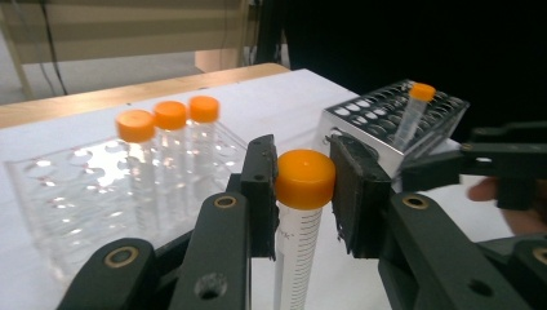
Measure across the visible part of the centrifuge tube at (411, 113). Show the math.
True size ≈ 6.9 cm
Endpoints: (395, 148), (426, 84)
Size in the image = √((426 - 395)² + (148 - 84)²) = 71 px
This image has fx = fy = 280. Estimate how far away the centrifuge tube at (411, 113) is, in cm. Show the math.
Distance from the camera = focal length · true size / size in the image = 280 · 6.9 / 71 = 27.2 cm
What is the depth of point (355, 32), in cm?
117.4
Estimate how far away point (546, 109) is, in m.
0.765
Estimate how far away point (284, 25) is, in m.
1.535
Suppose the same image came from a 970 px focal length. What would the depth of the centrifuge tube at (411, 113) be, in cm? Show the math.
Distance from the camera = focal length · true size / size in the image = 970 · 6.9 / 71 = 94.3 cm
